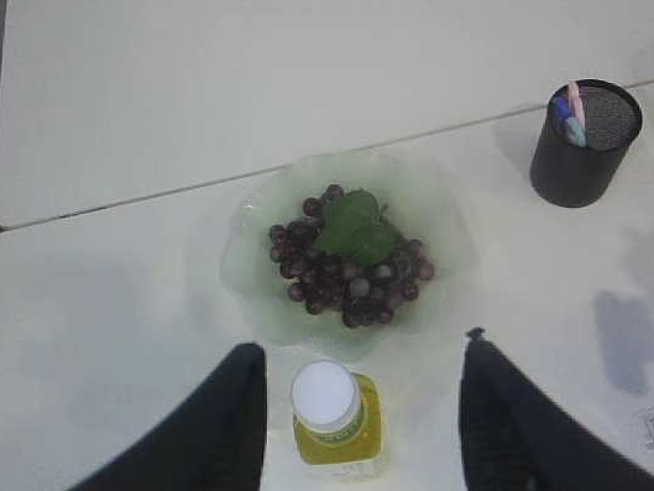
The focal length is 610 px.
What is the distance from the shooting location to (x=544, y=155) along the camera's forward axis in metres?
0.577

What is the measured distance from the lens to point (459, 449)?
527 mm

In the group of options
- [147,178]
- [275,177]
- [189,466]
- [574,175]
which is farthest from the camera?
[147,178]

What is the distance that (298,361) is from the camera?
1.900 feet

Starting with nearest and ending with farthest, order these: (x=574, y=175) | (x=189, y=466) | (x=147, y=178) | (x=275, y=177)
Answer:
(x=189, y=466)
(x=574, y=175)
(x=275, y=177)
(x=147, y=178)

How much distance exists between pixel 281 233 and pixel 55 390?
0.261 meters

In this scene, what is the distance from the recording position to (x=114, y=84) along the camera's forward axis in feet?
2.518

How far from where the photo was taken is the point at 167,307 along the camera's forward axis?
62.2 cm

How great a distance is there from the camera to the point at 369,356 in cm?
57.1

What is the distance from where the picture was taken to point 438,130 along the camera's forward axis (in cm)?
67.8

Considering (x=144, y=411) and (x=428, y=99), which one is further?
(x=428, y=99)

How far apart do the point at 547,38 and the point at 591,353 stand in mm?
386

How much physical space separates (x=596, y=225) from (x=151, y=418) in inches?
18.38

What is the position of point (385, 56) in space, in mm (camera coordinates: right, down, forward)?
(71, -232, 736)

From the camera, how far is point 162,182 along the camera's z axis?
0.692 meters

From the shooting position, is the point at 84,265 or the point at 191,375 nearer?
the point at 191,375

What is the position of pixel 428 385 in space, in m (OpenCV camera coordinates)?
(0.092, 0.127, 0.554)

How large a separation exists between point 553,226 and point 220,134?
1.261 feet

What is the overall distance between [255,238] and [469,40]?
14.50 inches

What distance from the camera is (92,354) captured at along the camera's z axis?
610 millimetres

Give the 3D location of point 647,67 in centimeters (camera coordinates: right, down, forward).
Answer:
(36.6, -20.3, 68.0)

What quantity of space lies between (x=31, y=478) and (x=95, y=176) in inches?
12.57

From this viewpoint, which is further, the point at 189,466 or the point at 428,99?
the point at 428,99
